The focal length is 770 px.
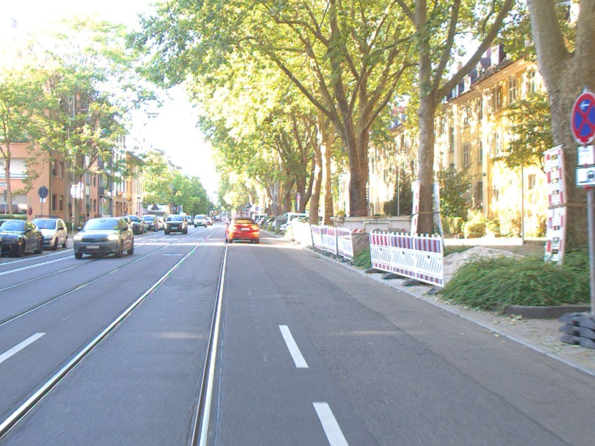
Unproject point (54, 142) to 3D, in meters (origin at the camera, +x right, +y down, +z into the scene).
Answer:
(-18.68, -5.92, 58.02)

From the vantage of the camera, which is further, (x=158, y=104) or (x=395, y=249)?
(x=158, y=104)

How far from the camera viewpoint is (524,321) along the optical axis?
11.7m

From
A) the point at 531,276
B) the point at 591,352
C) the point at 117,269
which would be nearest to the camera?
the point at 591,352

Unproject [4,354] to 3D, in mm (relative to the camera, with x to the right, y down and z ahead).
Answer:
(-3222, 1386, 8289)

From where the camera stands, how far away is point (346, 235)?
87.8 feet

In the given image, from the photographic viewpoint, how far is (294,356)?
847cm

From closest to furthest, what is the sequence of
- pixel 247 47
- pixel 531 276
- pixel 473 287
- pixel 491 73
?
pixel 531 276 < pixel 473 287 < pixel 247 47 < pixel 491 73

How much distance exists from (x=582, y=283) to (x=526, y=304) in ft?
3.38

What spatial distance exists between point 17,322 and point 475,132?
164 feet

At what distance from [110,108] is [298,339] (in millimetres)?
55059

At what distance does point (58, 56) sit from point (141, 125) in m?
15.5

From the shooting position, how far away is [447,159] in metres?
63.8

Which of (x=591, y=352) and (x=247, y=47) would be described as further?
(x=247, y=47)

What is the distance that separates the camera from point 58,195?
6716cm

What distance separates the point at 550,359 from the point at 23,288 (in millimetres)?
11108

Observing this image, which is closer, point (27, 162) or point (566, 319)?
point (566, 319)

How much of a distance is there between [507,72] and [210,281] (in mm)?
35472

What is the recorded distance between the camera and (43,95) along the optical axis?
56403 millimetres

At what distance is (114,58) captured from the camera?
57.6 metres

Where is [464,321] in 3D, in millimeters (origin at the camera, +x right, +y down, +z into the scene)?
(2584, 1453, 12140)

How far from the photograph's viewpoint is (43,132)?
63.8m

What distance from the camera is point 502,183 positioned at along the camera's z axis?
1980 inches
